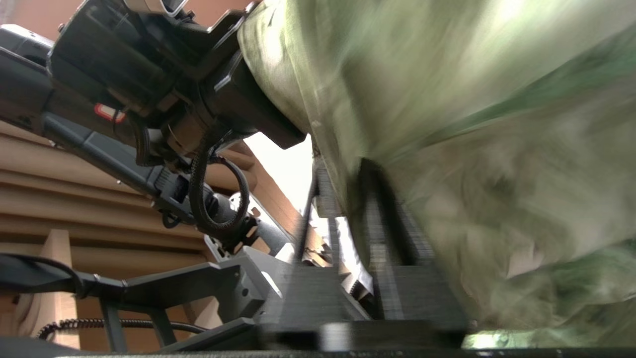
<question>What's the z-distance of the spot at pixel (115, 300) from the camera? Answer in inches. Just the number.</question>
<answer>9.7</answer>
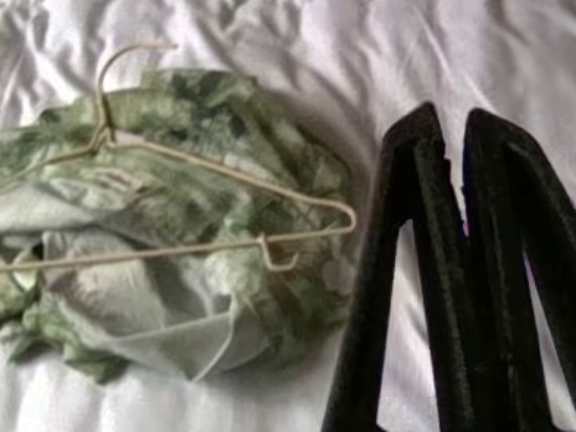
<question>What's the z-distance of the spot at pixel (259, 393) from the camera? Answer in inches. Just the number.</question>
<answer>26.8</answer>
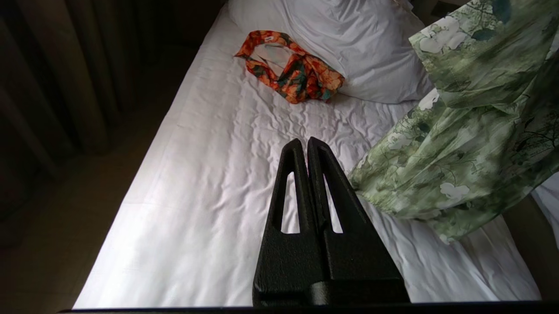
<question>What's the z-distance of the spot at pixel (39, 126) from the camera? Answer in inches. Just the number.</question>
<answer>41.4</answer>
